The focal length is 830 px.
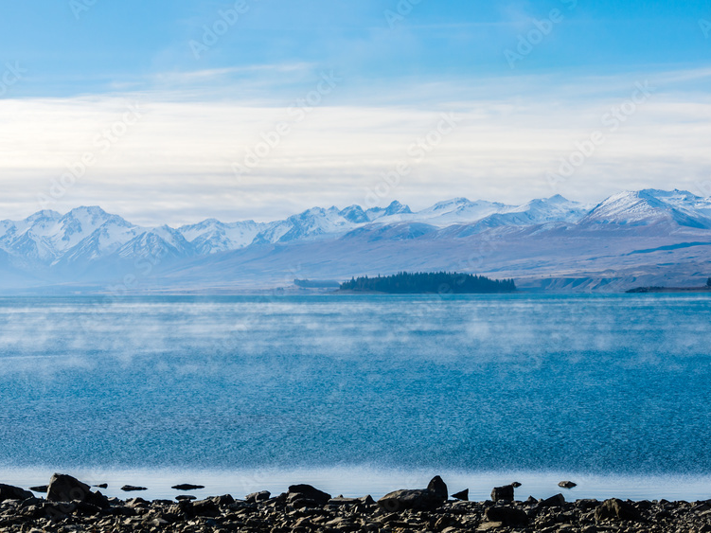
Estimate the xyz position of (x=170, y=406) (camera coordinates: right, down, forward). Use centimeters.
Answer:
(-727, 553, 3256)

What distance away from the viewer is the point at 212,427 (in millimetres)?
27606

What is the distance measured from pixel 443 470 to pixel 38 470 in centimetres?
1053

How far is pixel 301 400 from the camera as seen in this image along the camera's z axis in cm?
3471

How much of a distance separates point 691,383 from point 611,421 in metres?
13.5

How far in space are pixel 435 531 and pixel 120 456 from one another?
1196cm

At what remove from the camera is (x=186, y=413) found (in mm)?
30751

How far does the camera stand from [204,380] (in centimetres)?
4283

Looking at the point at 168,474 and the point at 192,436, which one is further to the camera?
the point at 192,436

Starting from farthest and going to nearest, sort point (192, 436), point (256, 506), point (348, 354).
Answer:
point (348, 354) → point (192, 436) → point (256, 506)

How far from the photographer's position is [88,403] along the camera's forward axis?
33.8 m

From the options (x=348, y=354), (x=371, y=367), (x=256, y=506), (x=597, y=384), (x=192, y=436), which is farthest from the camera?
(x=348, y=354)

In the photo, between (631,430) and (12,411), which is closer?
(631,430)

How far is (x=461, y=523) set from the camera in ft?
48.0

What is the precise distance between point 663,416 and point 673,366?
2096cm

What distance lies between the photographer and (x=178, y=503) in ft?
55.9

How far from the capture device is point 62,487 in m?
16.4

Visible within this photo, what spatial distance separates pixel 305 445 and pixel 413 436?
11.6 ft

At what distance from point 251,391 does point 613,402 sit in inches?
621

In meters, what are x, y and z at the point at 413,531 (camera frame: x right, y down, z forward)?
(0.97, 4.46, 13.98)

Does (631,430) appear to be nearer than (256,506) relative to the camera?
No

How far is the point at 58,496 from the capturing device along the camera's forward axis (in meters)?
16.3

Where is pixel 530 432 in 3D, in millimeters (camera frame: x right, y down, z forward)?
(5603, 5309, 26665)
